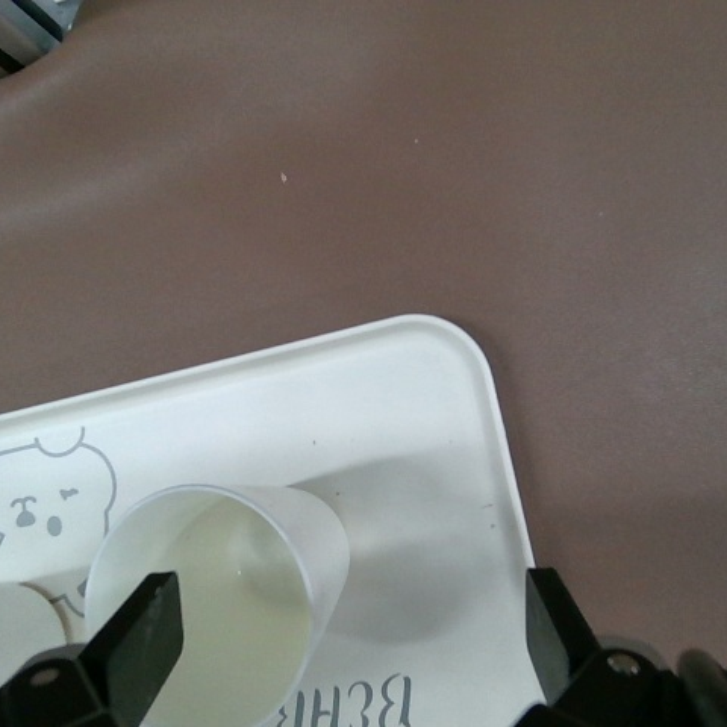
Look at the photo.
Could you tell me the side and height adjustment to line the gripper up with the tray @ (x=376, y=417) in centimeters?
right by 0.5 centimetres, up by 2.6 centimetres
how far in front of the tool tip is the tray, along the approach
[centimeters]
9.7 centimetres
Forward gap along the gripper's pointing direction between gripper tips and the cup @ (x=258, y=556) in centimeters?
9.4 centimetres
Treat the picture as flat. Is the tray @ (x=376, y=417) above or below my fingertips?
above
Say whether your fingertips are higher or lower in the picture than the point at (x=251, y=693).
higher
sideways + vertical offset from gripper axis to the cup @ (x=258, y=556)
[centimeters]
left by 4.8 centimetres, down by 3.6 centimetres
